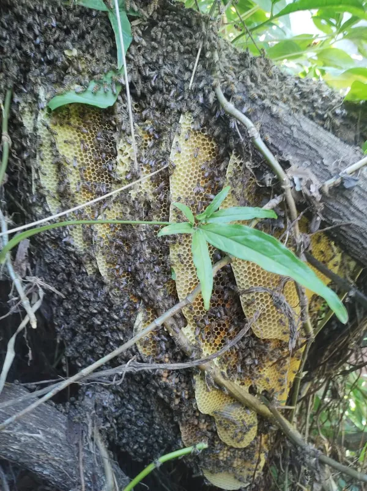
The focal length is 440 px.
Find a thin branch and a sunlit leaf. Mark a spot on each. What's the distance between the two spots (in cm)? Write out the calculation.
Thin branch: pixel (273, 164), depth ≈ 45.3 cm
Sunlit leaf: pixel (270, 258), depth ≈ 36.4 cm
Gap in the image plane ≈ 9.5 cm
Depth gap = 45.3 - 36.4 = 8.9 cm
Straight-line distance = sqrt(gap in the image plane^2 + depth gap^2) = sqrt(9.5^2 + 8.9^2) = 13.0 cm
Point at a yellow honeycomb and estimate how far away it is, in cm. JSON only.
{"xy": [226, 414], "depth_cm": 52.5}
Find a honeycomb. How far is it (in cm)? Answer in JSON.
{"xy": [194, 187], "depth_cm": 49.4}
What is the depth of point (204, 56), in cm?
48.1
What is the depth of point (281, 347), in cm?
52.8
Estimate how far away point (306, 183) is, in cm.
45.2
